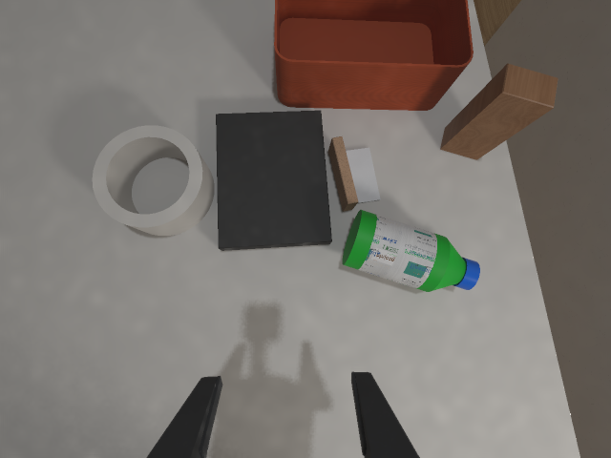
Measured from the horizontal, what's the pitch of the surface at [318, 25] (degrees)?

0 deg

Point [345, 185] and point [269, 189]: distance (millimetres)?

78 millimetres

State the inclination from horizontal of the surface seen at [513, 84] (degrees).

0 deg

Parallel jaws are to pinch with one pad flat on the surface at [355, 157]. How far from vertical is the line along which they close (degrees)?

0 deg

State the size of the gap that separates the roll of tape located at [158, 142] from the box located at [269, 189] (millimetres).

7 millimetres

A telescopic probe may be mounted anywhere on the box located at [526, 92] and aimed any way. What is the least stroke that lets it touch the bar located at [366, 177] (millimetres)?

83 millimetres

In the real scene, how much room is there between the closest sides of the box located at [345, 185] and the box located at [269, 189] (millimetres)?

7 millimetres

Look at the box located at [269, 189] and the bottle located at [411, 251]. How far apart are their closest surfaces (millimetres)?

16 millimetres

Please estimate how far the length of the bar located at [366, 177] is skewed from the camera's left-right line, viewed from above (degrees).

81 deg

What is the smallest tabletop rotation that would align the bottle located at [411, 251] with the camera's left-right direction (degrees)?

18 deg

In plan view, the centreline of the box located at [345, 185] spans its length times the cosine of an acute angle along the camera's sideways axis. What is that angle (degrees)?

78 deg

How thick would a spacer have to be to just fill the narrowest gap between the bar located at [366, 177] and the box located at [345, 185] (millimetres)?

4 millimetres

